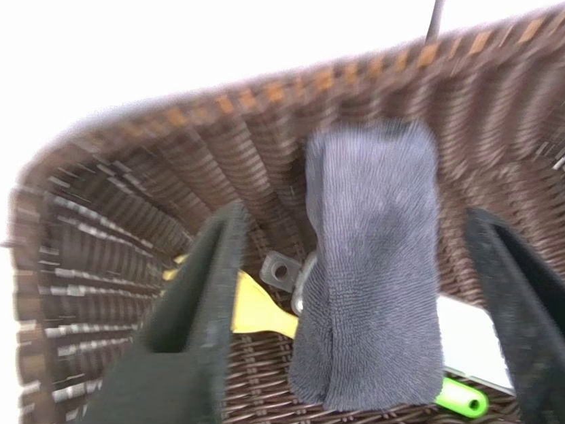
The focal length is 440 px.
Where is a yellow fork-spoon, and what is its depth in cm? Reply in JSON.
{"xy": [255, 312], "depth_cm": 23.8}
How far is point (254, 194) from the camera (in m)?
0.25
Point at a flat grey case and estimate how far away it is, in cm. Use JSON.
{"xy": [473, 340], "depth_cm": 23.5}
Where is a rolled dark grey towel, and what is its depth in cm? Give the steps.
Location: (371, 271)
Endpoints: (359, 127), (367, 410)
Size in the image = √((367 − 359)² + (410 − 127)²) = 283 px
Real size ≈ 13.4 cm
Depth = focal length × real size ÷ size in the image = 440 × 13.4 ÷ 283 = 20.8 cm
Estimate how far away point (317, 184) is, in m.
0.22
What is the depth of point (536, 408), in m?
0.09
